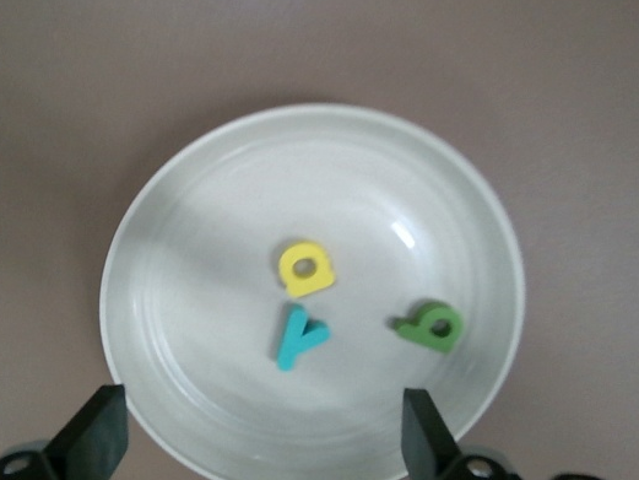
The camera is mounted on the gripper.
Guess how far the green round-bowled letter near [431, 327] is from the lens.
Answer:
~24.9 centimetres
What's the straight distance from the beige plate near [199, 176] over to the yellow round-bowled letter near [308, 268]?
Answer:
~6.9 centimetres
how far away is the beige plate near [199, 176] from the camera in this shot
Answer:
~20.8 centimetres
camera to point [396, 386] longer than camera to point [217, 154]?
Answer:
yes
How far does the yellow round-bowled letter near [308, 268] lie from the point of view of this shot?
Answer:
~23.5 centimetres
